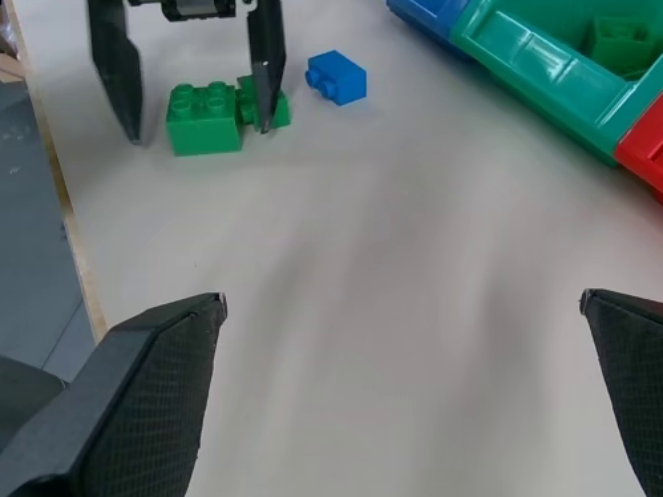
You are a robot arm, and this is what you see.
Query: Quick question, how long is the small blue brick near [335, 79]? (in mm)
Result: 36 millimetres.
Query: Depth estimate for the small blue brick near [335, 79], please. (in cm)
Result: 27.6 centimetres.
